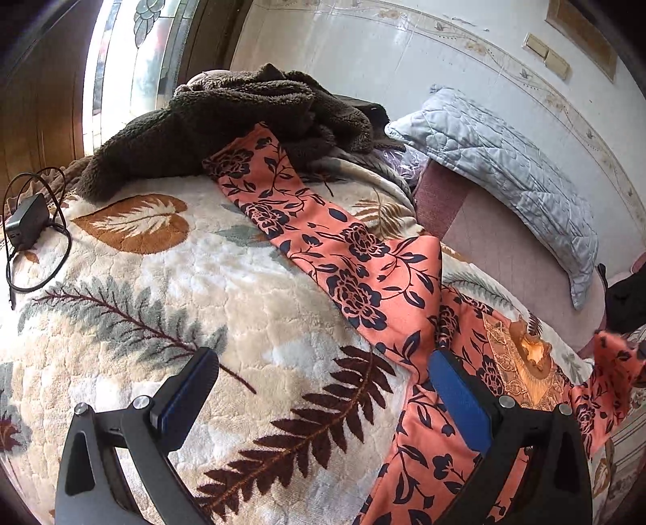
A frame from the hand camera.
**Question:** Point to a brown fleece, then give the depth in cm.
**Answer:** 226,121, 28.0 cm

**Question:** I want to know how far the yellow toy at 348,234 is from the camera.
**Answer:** I don't see any yellow toy in this image.

